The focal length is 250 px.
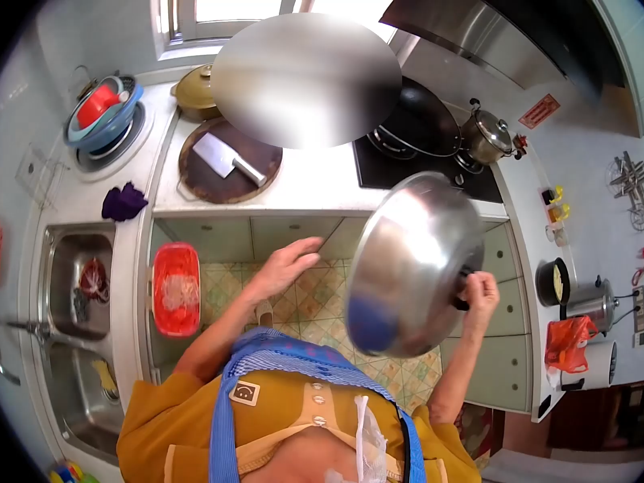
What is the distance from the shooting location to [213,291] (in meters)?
1.271

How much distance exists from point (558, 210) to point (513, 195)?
330 millimetres

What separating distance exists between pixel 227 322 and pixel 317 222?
621 millimetres

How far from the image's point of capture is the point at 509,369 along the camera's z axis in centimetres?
88.3

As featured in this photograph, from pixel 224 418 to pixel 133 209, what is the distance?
0.629m

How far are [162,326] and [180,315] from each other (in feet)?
0.230

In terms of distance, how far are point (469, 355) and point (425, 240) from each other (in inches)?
9.00

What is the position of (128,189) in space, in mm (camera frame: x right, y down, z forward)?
(-577, -149, 554)

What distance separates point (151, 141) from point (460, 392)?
1022mm

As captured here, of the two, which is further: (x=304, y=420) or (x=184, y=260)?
(x=184, y=260)

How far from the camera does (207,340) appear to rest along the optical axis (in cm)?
34.0

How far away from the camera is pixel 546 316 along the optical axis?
2.523 feet

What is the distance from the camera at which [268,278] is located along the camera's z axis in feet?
1.231

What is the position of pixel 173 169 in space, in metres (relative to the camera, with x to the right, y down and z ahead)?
(-0.470, -0.222, 0.650)

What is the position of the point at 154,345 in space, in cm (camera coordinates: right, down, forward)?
(-47.4, 28.7, 53.2)

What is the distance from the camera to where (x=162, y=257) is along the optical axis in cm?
62.1

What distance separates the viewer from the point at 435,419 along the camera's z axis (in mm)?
329

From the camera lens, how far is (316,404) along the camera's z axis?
21.0 centimetres

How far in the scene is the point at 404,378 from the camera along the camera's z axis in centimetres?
134.8
